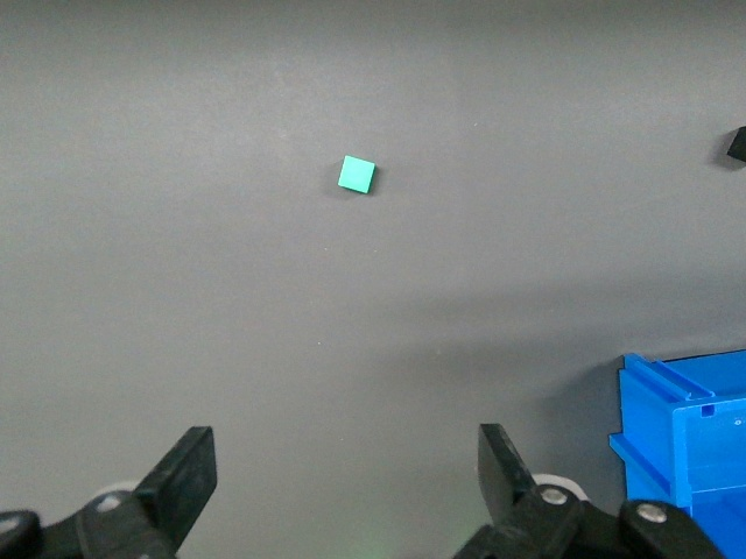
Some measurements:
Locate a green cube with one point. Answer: 357,175
